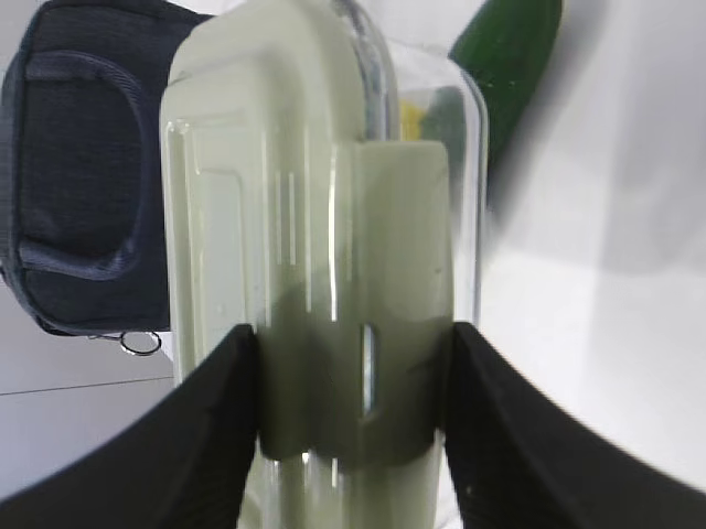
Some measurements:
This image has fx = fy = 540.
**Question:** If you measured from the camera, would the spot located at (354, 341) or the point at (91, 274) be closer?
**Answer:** The spot located at (354, 341)

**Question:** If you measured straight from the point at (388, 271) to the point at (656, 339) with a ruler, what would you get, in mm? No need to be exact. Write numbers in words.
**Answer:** One hundred forty-eight millimetres

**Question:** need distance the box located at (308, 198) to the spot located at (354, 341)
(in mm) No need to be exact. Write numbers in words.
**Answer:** Twenty-eight millimetres

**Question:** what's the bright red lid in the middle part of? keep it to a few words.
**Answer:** the lid is pale green, on a clear container

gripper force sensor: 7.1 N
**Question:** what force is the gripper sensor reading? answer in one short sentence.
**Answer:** the gripper force sensor reads 7.1 N.

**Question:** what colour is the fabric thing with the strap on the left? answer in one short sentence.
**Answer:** it's dark navy blue.

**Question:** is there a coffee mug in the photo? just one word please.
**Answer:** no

